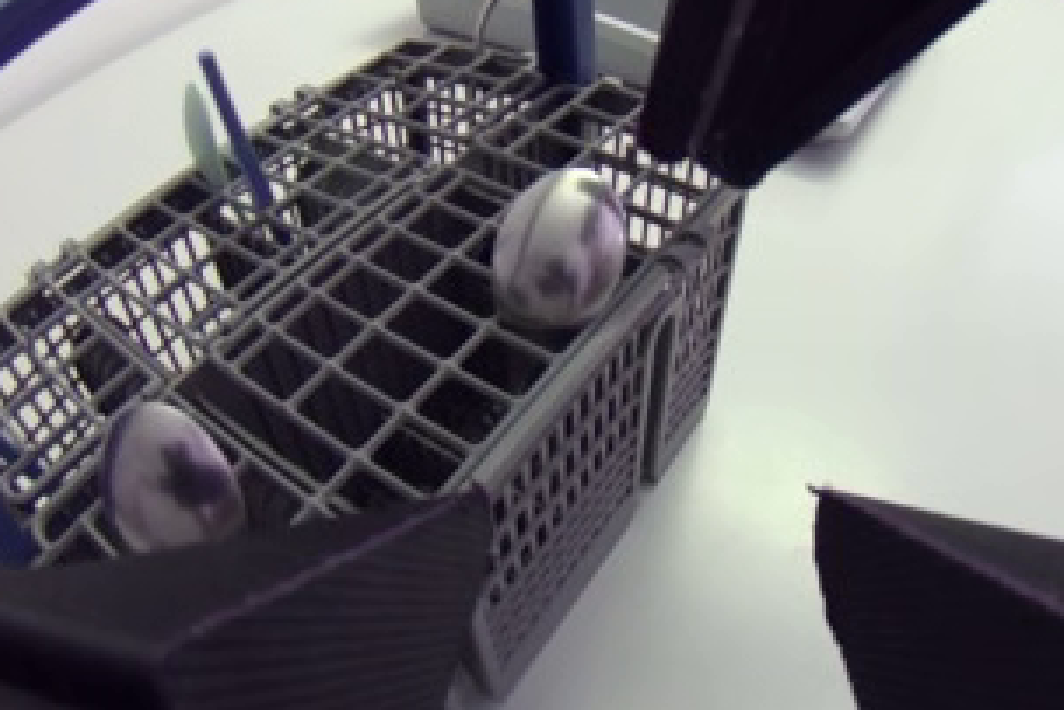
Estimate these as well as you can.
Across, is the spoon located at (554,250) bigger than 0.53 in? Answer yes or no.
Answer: yes
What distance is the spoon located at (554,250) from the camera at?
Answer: about 6.7 in
